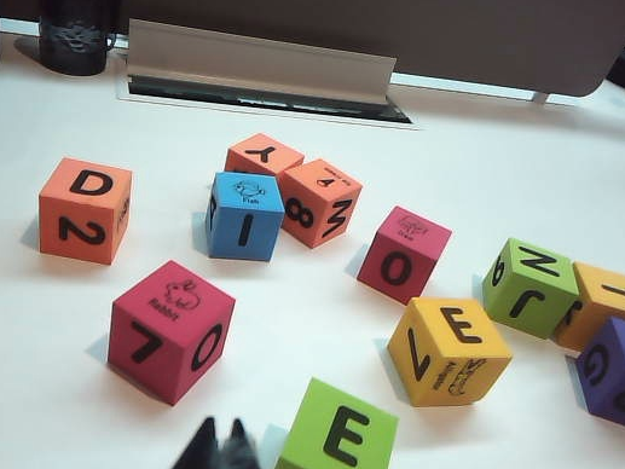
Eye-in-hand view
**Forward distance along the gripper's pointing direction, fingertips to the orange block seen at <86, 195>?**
10.6 inches.

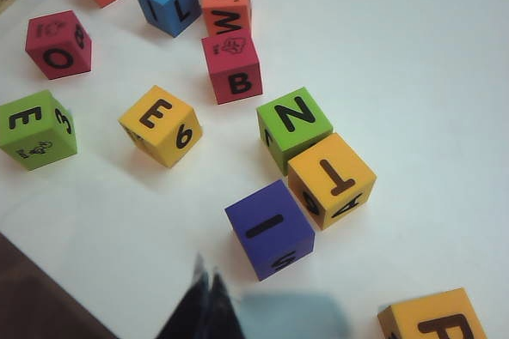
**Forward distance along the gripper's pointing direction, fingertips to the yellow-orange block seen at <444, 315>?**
3.6 inches.

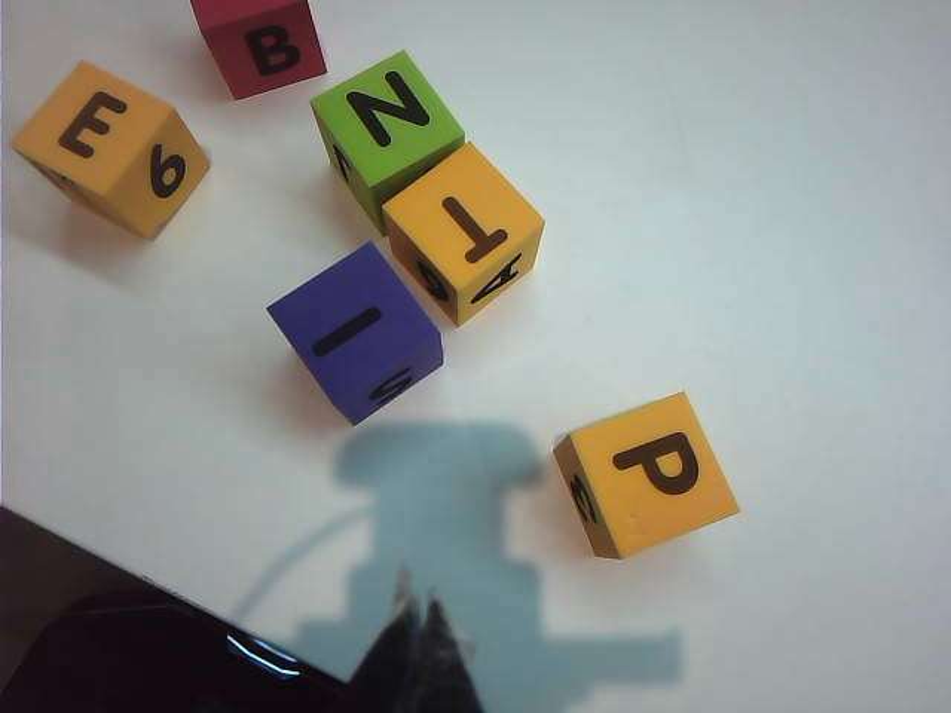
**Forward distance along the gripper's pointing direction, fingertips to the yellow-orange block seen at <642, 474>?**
5.4 inches.

